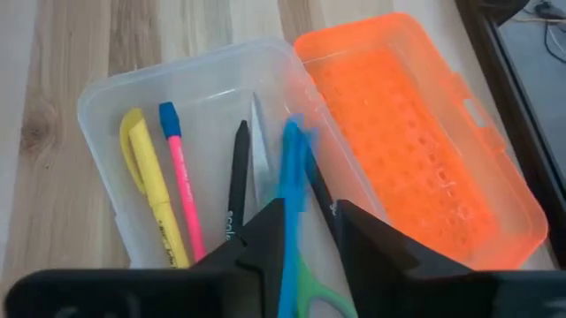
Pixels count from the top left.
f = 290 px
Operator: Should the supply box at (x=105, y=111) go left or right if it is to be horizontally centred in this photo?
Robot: right
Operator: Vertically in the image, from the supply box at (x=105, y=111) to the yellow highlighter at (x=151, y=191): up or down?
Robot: down
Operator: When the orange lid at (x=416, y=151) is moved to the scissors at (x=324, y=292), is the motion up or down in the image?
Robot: down
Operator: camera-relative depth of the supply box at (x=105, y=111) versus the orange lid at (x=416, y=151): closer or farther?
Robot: closer
